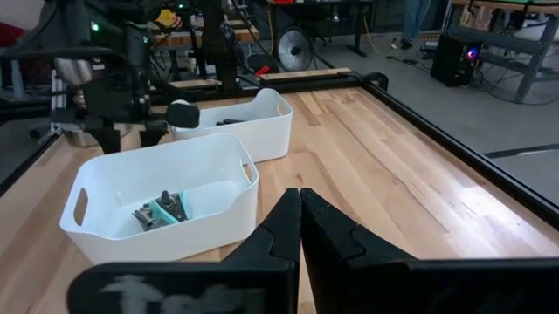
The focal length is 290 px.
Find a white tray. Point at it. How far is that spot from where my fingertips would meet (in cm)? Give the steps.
Where the fingertips would meet: pixel (306, 203), depth ≈ 10.9 cm
White tray: pixel (195, 165), depth ≈ 40.5 cm
Ahead = object depth - fingertip depth = 40.5 - 10.9 = 29.6 cm
Right of the fingertips ≈ -12.9 cm
Down from the fingertips ≈ -0.4 cm
Straight-line distance = √(ahead² + right² + down²) = √(29.6² + (-12.9)² + (-0.4)²) = 32.3 cm
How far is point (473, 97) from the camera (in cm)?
287.6
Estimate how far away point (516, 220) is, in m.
0.357
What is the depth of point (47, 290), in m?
0.289
